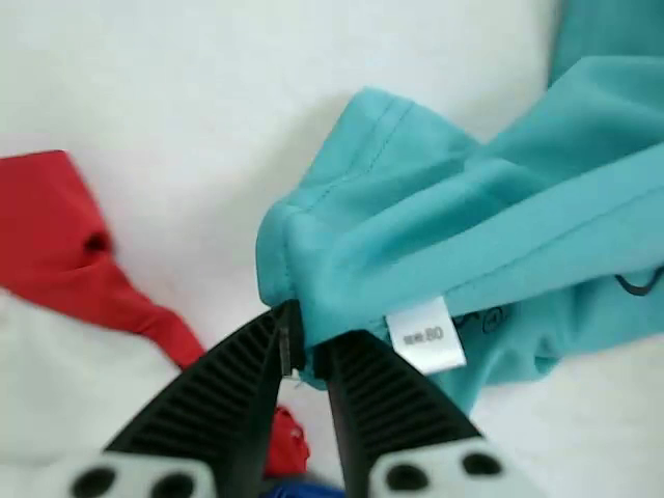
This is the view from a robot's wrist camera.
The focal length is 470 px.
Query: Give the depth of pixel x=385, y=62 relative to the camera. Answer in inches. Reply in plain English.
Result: Along the camera's viewing axis, pixel x=385, y=62 is 7.8 in out.
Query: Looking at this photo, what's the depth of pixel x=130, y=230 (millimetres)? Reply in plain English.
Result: The range from the camera to pixel x=130, y=230 is 236 mm.
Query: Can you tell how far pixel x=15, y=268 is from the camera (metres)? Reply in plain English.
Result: Pixel x=15, y=268 lies at roughly 0.204 m from the camera.
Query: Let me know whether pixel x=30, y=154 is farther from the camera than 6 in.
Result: Yep.
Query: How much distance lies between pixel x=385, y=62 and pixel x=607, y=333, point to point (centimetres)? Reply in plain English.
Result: The straight-line distance between pixel x=385, y=62 and pixel x=607, y=333 is 14.4 cm.
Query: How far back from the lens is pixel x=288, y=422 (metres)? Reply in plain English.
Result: The estimated depth of pixel x=288, y=422 from the camera is 0.217 m.
